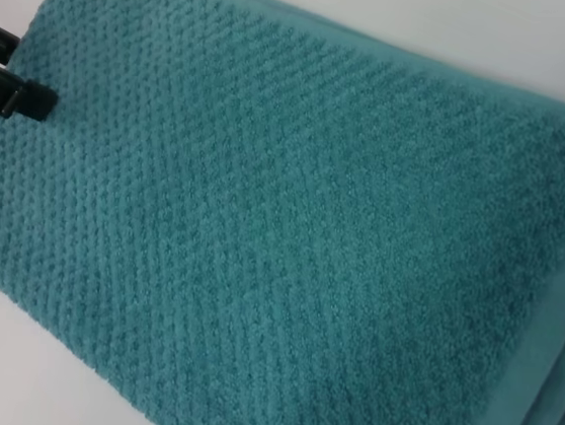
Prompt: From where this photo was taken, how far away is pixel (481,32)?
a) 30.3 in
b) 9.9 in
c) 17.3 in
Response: b

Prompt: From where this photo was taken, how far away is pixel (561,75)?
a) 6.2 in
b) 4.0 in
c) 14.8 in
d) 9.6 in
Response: d

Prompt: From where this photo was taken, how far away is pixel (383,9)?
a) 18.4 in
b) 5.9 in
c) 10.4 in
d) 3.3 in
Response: c

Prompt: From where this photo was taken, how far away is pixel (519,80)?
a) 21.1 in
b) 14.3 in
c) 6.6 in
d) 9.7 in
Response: d

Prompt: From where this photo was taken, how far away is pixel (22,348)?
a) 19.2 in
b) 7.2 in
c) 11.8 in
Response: c

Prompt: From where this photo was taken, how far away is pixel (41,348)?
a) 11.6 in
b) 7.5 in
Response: a

